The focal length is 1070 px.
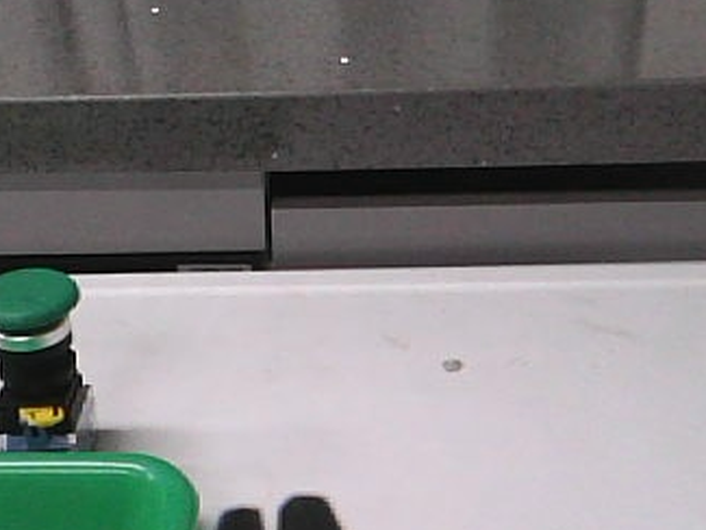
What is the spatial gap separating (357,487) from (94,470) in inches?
3.86

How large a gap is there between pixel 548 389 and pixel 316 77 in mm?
187

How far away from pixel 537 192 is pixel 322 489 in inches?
8.64

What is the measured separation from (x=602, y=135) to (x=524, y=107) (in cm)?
4.0

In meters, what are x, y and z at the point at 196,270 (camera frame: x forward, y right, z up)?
(0.557, -0.082, -0.003)

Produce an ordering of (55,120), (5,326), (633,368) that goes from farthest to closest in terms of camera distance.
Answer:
(55,120) → (633,368) → (5,326)

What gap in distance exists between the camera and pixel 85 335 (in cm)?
49.5

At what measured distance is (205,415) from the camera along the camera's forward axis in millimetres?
437

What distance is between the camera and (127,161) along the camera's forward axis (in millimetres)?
512

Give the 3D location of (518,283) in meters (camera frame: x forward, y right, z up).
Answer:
(0.537, 0.081, -0.009)

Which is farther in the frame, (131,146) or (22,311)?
(131,146)

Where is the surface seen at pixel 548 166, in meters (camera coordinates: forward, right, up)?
(0.544, 0.096, 0.049)

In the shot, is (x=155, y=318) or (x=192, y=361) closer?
(x=192, y=361)

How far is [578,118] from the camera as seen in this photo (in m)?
0.507

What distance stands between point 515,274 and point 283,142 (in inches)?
5.31

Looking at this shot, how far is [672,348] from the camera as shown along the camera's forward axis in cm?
48.3

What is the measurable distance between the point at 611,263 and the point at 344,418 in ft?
0.633

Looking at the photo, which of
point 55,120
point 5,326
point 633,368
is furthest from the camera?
point 55,120

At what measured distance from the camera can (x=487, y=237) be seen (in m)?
0.555

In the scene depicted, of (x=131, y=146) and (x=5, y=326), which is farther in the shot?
(x=131, y=146)

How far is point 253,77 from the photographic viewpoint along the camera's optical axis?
52.4 centimetres

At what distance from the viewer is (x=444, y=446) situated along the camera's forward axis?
16.52 inches

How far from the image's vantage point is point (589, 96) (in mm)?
502
